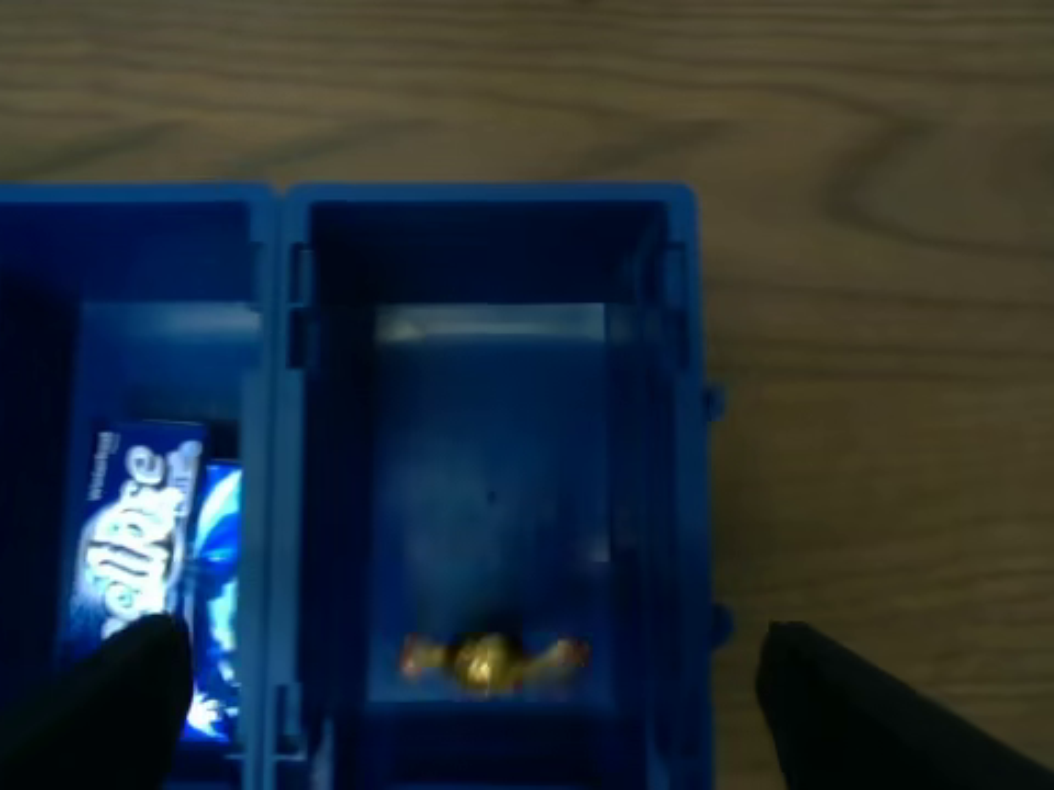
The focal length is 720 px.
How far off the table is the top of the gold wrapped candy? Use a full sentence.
The top of the gold wrapped candy is 18 millimeters above the table.
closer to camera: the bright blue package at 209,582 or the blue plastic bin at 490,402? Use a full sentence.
Comparing the bright blue package at 209,582 with the blue plastic bin at 490,402, the nearer to the camera is the bright blue package.
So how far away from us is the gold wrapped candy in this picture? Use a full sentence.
Looking through the camera, the gold wrapped candy is about 222 millimeters away.
